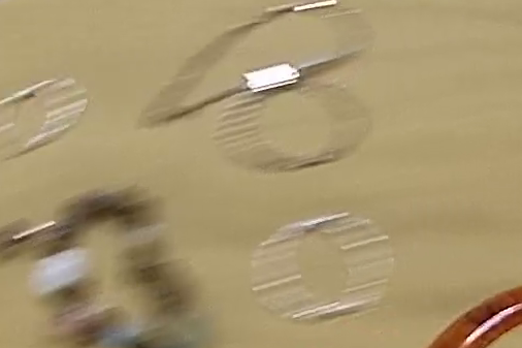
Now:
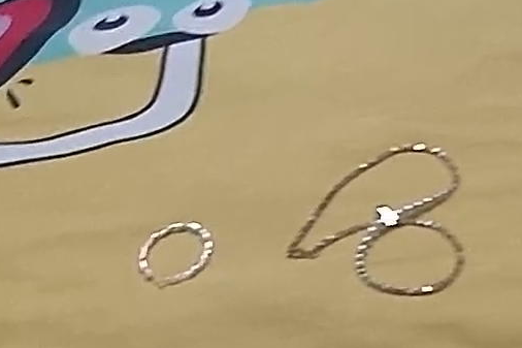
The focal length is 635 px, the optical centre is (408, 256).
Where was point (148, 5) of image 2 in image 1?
out of view
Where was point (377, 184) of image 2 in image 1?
[272, 41]
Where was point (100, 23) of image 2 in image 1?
out of view
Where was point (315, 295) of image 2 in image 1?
[185, 164]
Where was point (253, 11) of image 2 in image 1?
out of view
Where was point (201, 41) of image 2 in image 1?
out of view
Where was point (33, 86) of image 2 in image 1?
out of view
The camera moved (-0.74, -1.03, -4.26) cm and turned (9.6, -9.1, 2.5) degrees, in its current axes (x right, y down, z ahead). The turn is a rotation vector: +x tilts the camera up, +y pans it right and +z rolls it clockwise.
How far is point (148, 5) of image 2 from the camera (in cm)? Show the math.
In image 1: out of view, so can't triangulate
Depth ≈ 50.9 cm
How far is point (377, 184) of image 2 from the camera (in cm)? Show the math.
In image 1: (272, 41)
Lens distortion: too large to triangulate
Depth ≈ 35.0 cm
